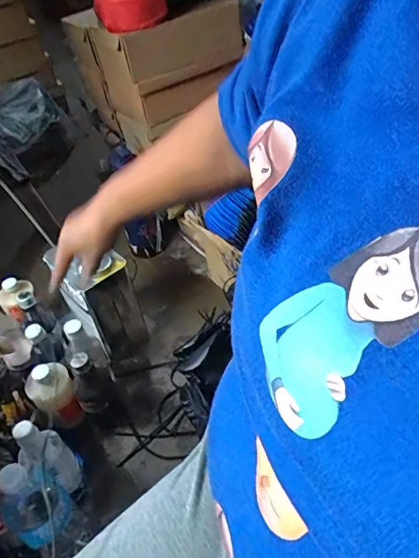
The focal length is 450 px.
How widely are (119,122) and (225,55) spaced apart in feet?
1.05

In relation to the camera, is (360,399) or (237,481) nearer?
(360,399)

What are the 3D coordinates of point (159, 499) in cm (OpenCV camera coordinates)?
(-3.7, 16.6, 34.8)

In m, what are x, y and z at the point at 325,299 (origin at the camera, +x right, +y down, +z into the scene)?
(0.046, 0.008, 0.177)

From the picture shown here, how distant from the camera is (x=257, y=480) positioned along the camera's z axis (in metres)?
0.22

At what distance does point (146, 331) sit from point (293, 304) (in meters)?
0.85

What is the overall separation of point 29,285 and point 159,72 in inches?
22.00

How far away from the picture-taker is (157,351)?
988 millimetres

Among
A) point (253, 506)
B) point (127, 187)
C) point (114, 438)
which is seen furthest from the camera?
point (114, 438)

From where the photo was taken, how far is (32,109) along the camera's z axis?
1462 millimetres

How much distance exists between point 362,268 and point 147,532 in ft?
0.85

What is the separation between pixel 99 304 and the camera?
3.065 feet

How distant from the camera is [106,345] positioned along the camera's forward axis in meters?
0.96

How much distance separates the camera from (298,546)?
19.7 cm

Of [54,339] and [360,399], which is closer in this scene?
[360,399]

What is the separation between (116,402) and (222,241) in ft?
1.22

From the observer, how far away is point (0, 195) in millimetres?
1296

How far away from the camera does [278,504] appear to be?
21.0 cm

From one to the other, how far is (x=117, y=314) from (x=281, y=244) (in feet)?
2.67

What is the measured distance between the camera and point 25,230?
132.3 cm

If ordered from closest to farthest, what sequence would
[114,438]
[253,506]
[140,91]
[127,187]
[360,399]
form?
[360,399] < [253,506] < [127,187] < [114,438] < [140,91]

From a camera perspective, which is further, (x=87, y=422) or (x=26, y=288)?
(x=26, y=288)

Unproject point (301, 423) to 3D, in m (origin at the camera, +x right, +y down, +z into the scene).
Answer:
(0.035, 0.054, 0.170)
